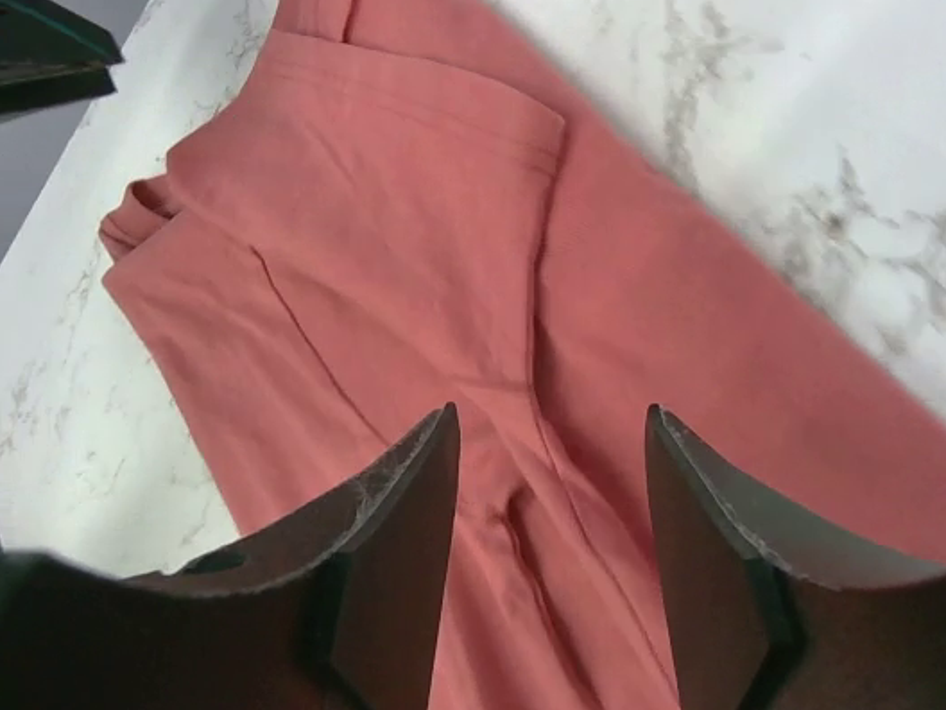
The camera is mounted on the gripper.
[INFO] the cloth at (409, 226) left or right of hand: Left.
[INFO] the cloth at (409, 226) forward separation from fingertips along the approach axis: 13 cm.
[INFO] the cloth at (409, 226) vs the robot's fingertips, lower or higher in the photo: Higher.
